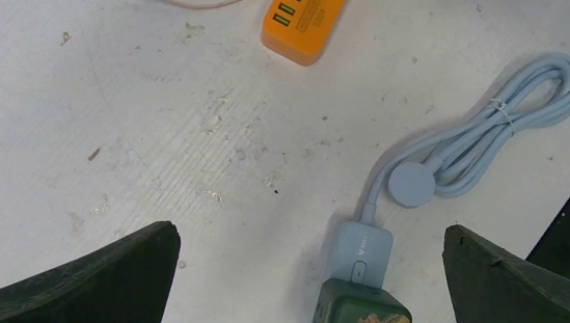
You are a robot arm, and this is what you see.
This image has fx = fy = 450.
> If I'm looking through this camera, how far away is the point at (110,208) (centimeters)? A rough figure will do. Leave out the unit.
36
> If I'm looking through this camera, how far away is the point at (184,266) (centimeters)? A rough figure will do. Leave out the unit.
37
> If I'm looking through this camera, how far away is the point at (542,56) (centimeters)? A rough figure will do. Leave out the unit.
39
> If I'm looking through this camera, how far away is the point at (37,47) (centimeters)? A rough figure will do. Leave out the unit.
37
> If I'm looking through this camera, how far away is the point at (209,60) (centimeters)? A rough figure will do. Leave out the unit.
37
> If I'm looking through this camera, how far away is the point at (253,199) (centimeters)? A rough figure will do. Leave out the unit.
37
